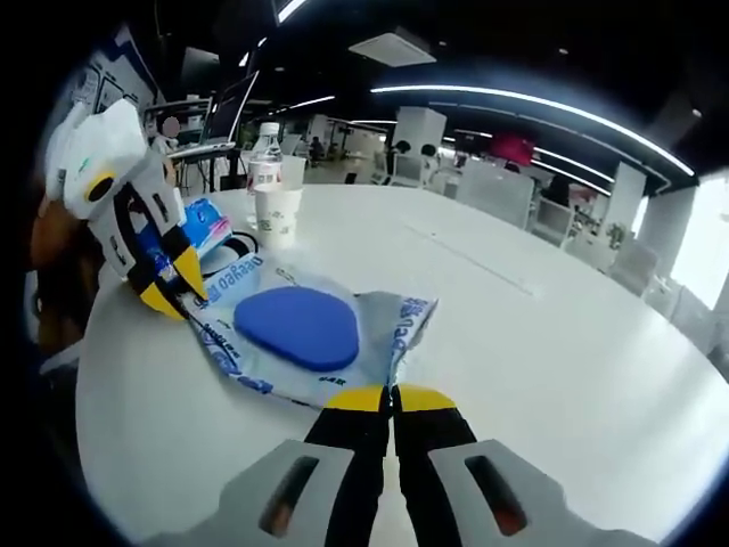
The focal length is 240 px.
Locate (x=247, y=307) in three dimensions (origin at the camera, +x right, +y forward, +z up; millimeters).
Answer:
(-124, 187, -26)

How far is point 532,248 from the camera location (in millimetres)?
623

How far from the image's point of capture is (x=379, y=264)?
1.089ft

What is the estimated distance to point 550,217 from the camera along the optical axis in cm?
204.2

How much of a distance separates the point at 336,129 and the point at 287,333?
5411mm

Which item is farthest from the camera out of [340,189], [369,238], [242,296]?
[340,189]

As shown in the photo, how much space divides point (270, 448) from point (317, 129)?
219.42 inches

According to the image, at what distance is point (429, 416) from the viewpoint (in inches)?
3.08

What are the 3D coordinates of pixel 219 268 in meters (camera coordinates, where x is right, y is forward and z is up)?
(-0.205, 0.241, 0.011)

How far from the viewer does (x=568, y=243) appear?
2.112 m

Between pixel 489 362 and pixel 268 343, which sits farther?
pixel 489 362

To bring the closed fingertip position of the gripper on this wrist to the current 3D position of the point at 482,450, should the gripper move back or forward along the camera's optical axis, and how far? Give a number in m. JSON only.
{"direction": "back", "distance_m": 0.074}

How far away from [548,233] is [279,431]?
2691 mm

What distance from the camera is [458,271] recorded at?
36.6cm

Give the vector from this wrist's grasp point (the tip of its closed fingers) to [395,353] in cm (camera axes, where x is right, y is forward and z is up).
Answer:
(-0.7, 1.8, 0.8)

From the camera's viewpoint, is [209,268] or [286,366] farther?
[209,268]

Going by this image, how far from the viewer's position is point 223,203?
46.9 centimetres

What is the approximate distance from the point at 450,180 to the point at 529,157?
4.435 ft

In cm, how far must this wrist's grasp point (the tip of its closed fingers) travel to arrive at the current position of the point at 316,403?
6.4

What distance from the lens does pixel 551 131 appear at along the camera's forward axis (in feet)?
10.312

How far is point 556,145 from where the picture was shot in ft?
10.595

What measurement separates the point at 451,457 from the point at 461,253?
0.417 m

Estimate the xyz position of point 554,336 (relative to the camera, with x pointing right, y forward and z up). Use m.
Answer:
(0.217, 0.256, -0.078)

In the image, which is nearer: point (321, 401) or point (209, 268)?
point (321, 401)

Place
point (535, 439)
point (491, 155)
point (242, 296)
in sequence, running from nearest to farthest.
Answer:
1. point (535, 439)
2. point (242, 296)
3. point (491, 155)

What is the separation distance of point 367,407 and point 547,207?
2.674 m

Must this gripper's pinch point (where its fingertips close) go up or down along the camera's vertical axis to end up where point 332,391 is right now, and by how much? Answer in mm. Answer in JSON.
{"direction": "down", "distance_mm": 21}
